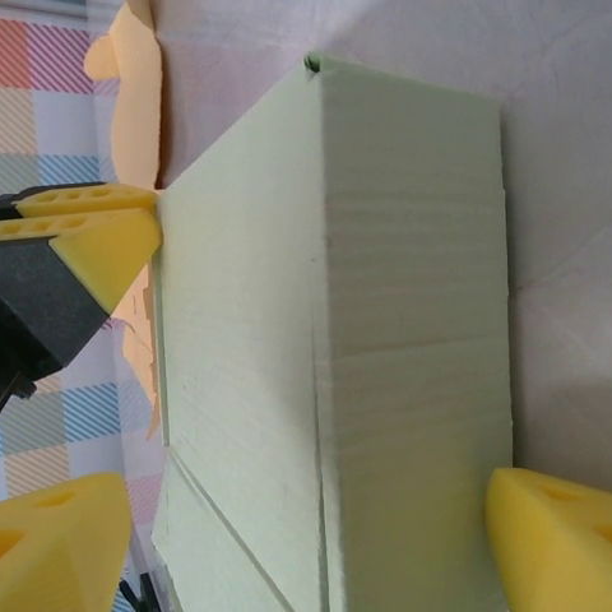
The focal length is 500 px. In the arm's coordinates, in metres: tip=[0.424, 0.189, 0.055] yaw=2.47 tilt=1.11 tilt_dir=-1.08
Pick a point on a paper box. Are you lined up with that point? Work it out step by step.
Paper box: pixel (335, 260)
Where the gripper would land if lowered vertically: (305, 496)
Error right in the picture ≈ 0.012 m
Error up in the picture ≈ 0.044 m
Picture right, in the arm's axes = (cos(yaw), sin(yaw)) = (cos(2.47), sin(2.47)) = (-0.783, 0.622)
Picture up, in the arm's axes = (-sin(yaw), cos(yaw)) = (-0.622, -0.783)
Move = error right × picture right + error up × picture up = 0.012 × (-0.783, 0.622) + 0.044 × (-0.622, -0.783) = (-0.037, -0.027) m
Target = tip + move = (0.424, 0.189) + (-0.037, -0.027) = (0.387, 0.162) m
Distance to move = √((-0.037)² + (-0.027)²) = 0.046 m
Lined up (within 0.02 m)? 0.046 ≥ 0.02, so no
